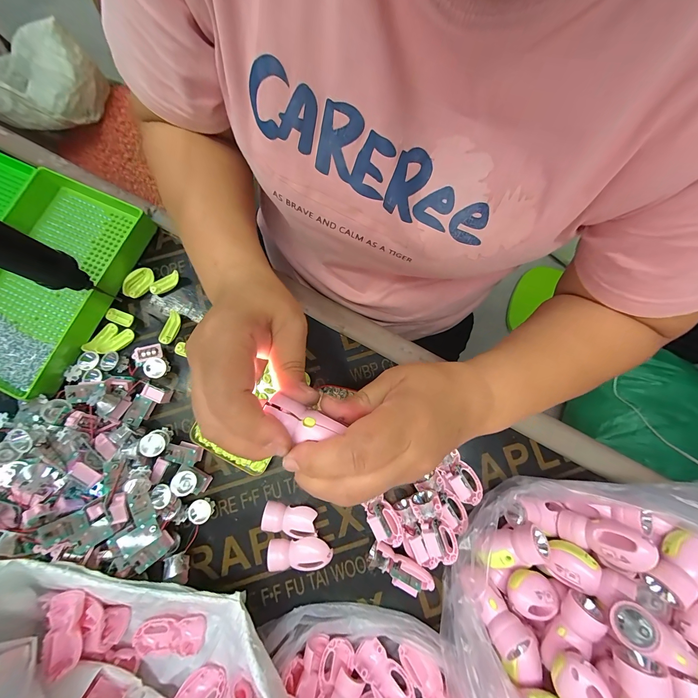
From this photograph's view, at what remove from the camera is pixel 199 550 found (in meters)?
0.32

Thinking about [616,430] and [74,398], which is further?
[616,430]

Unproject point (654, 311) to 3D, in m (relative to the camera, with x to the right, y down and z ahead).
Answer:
(0.241, -0.030, 0.232)

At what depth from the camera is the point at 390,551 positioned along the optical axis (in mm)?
301

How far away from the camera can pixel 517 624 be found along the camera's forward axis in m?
0.25

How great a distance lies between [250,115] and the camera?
7.97 inches

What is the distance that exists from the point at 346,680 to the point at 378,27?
1.670ft

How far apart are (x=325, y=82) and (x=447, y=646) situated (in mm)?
444

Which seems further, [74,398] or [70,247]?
[70,247]

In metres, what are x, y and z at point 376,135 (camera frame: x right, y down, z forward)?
(0.017, -0.133, 0.183)

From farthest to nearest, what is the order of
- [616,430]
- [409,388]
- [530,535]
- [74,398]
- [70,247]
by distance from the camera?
1. [616,430]
2. [70,247]
3. [74,398]
4. [530,535]
5. [409,388]

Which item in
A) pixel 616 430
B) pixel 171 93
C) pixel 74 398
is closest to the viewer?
pixel 171 93

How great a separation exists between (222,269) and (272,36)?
0.467 feet

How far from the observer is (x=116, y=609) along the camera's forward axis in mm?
293

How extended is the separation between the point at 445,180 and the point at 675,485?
0.36 m

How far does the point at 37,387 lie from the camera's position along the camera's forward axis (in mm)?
315

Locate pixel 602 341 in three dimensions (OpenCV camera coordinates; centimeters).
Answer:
(21.5, -0.7, 24.9)

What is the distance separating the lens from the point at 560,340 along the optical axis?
25.0 cm

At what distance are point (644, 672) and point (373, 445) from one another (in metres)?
0.27

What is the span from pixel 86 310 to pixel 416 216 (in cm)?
36.9

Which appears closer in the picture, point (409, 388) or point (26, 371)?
point (409, 388)

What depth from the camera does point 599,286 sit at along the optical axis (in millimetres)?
249

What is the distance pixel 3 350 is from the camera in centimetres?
33.7
